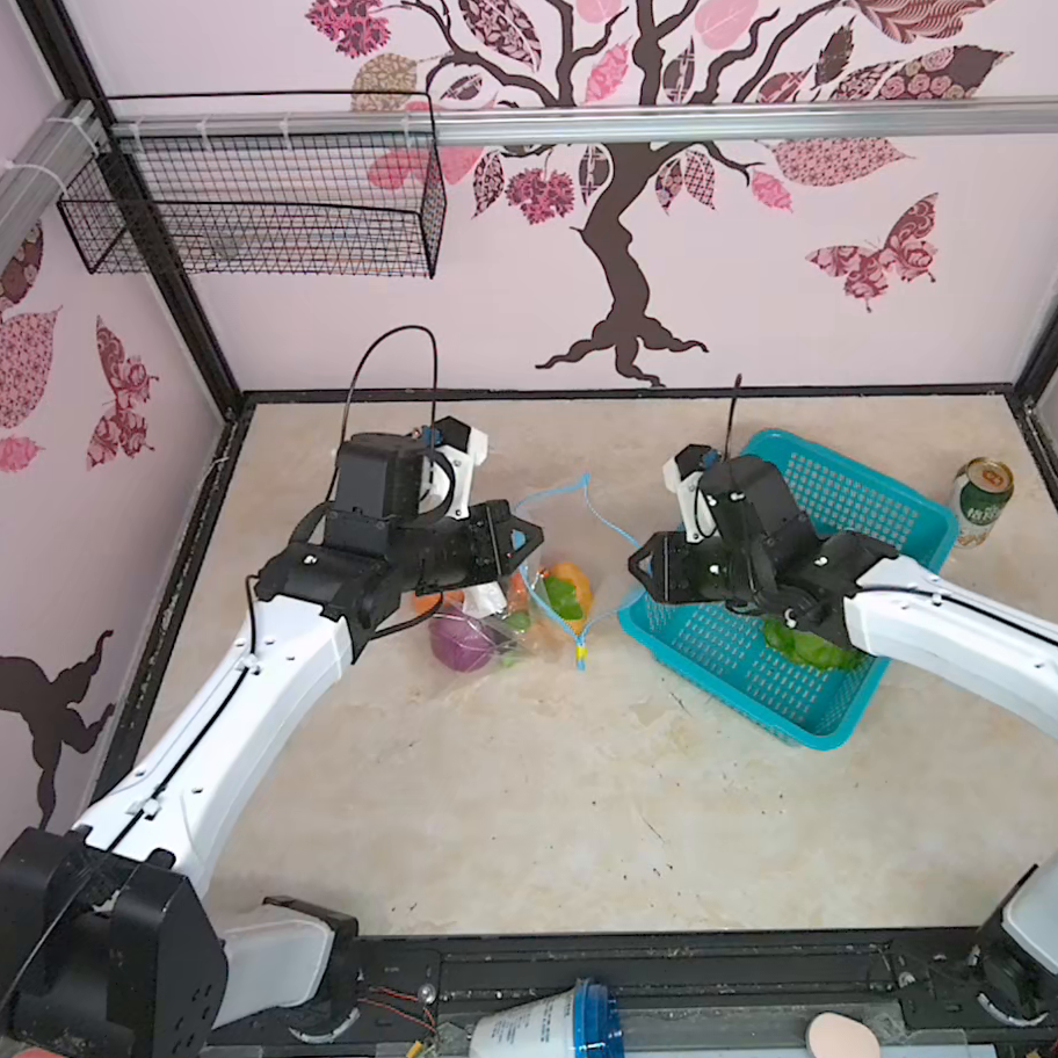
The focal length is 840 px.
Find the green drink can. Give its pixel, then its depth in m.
(982, 488), 0.985 m
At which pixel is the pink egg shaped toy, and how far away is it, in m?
(843, 1044), 0.721 m
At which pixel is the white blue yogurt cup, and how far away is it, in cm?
(566, 1051), 65.6 cm
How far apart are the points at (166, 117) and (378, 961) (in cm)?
90.0
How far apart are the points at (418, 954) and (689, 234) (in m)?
0.87
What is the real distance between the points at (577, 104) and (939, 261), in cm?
52.9
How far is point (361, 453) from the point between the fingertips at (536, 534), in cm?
23.6
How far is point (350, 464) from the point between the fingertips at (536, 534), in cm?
23.7
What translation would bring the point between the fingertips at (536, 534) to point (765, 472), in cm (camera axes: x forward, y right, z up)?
-14.0, 19.0, 5.9
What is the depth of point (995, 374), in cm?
126.5
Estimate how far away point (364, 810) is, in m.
0.87
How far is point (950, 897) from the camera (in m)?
0.81
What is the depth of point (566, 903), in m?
0.81
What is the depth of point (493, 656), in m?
0.94
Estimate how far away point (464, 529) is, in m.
0.71
